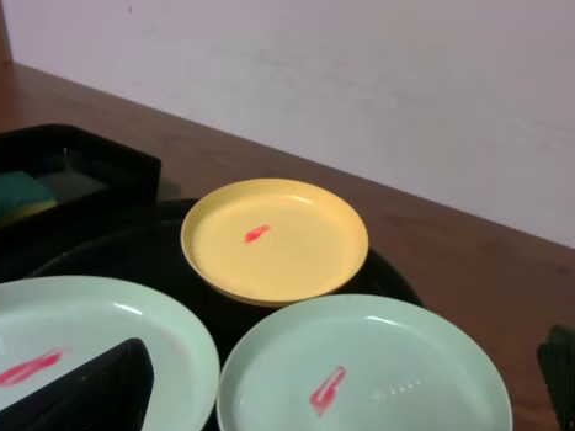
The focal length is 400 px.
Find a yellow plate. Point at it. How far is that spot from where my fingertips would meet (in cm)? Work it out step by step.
Where the fingertips would meet: at (334, 366), depth ≈ 9.5 cm
Yellow plate: at (273, 238), depth ≈ 41.7 cm
Forward = object depth − fingertip depth = 41.7 − 9.5 = 32.2 cm
Right of the fingertips ≈ -6.3 cm
Down from the fingertips ≈ -1.6 cm
Total distance = √(forward² + right² + down²) = √(32.2² + (-6.3)² + (-1.6)²) = 32.8 cm
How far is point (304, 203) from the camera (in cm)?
46.1
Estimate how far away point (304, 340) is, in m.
0.312
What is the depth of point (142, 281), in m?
0.348
